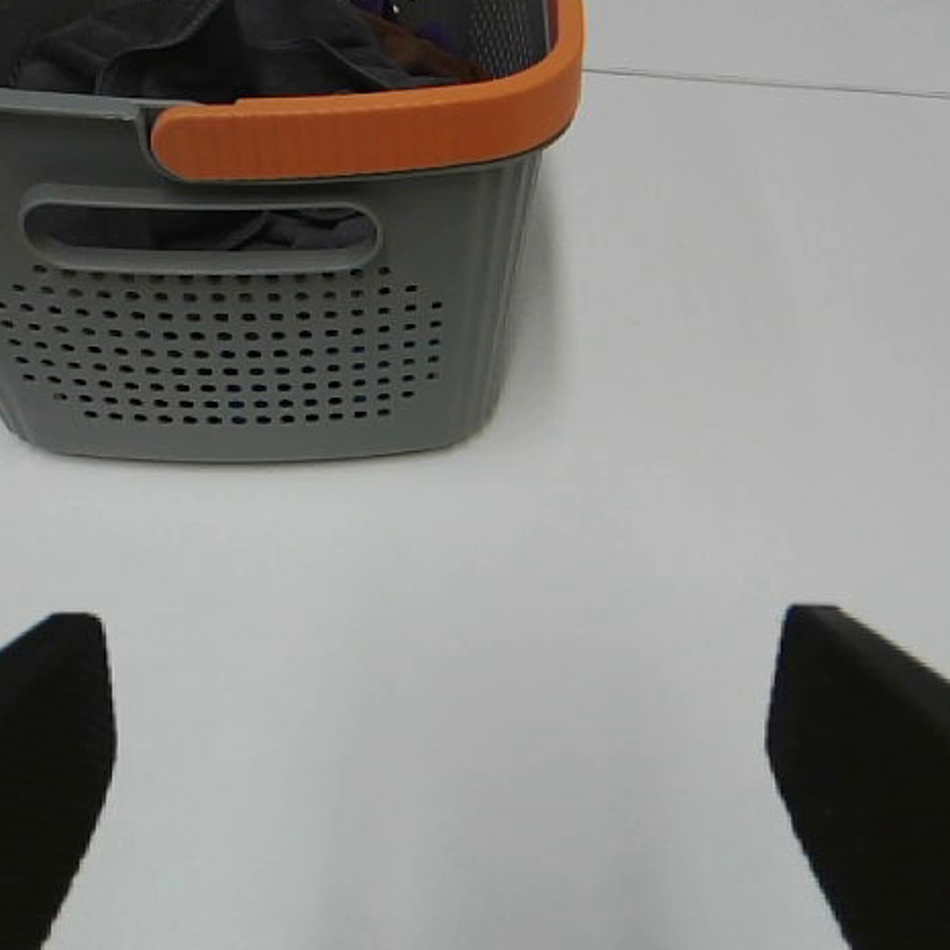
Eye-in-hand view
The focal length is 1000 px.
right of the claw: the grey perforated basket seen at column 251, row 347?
No.
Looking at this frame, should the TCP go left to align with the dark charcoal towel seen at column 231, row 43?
Yes.
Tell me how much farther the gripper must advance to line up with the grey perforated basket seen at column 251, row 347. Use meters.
Roughly 0.273m.
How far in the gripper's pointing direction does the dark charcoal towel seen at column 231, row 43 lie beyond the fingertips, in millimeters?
Roughly 430mm.
